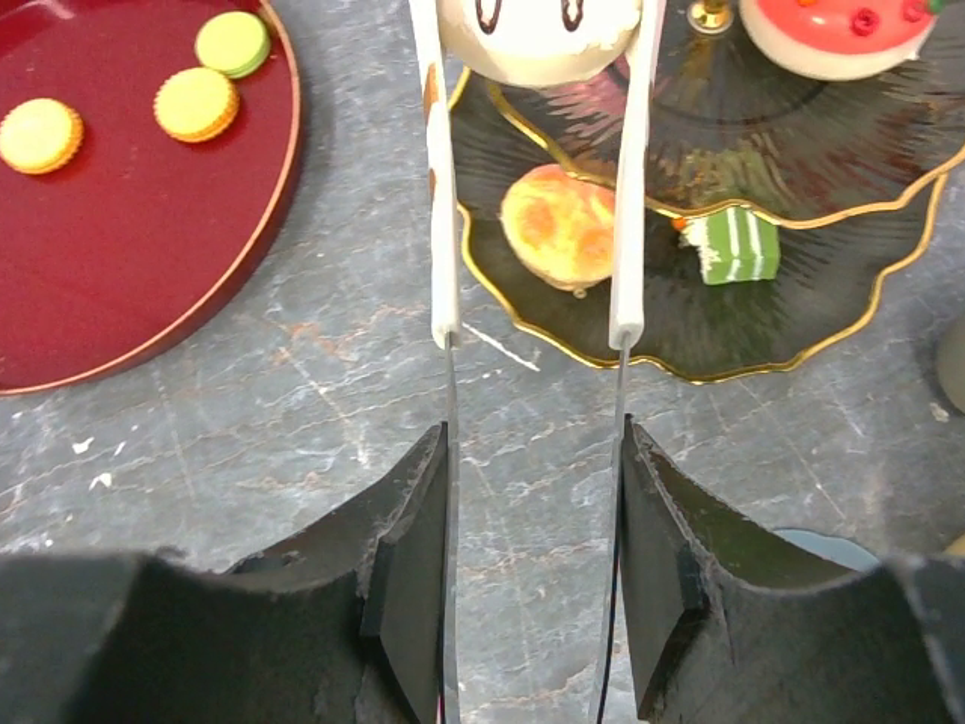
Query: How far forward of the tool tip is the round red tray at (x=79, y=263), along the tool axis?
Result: About 8.1 inches.
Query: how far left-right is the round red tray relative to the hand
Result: Left: 10.8 inches.
